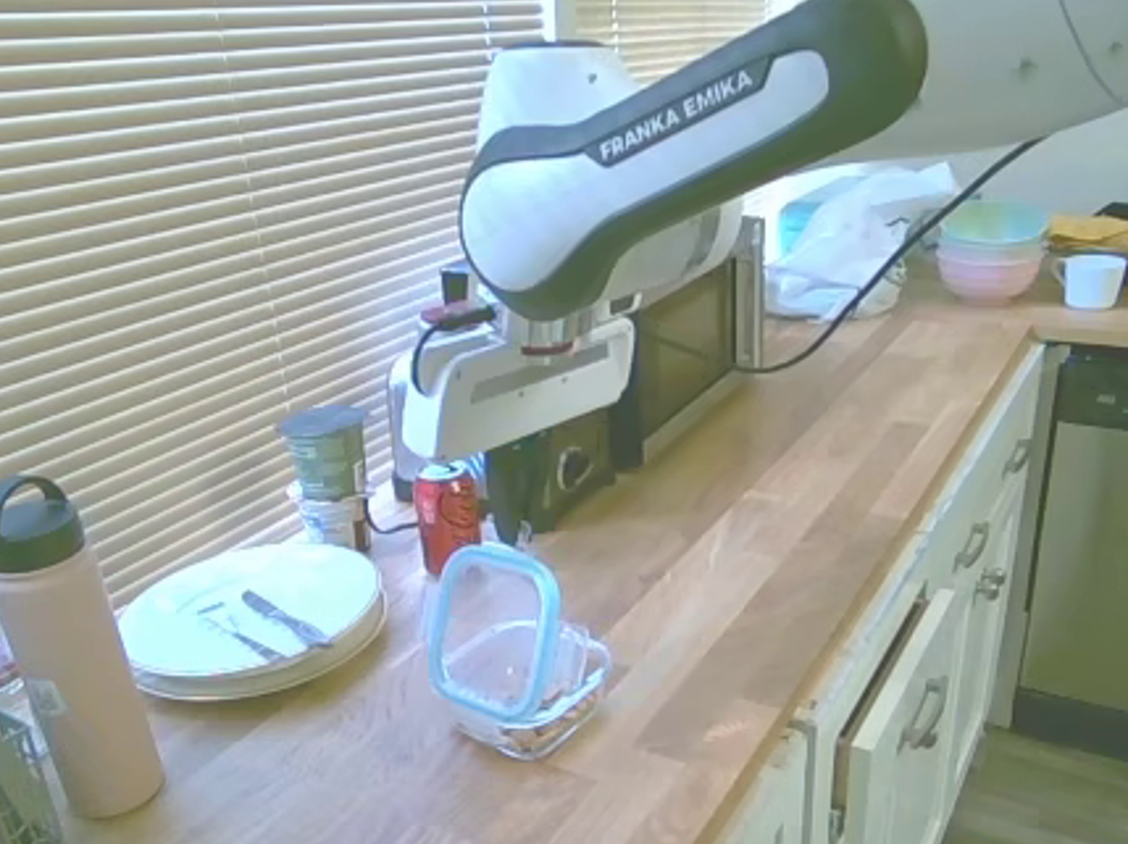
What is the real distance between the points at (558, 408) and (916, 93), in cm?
36.7
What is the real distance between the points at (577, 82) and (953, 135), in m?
0.239
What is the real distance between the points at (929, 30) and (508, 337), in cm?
32.6
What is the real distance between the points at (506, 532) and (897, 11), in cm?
46.2
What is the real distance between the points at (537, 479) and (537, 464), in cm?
1.4
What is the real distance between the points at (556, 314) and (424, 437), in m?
0.157
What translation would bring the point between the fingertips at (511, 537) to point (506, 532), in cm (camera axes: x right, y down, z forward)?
-0.3, -0.4, -1.4
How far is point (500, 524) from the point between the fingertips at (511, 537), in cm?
1.9
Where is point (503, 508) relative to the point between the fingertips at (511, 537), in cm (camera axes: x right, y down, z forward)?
-0.4, -2.2, -2.7
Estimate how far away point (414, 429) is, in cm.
66.6
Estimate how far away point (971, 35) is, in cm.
40.8
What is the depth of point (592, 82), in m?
0.592
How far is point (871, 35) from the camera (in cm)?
41.0
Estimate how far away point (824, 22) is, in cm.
41.7
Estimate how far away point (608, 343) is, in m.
0.758
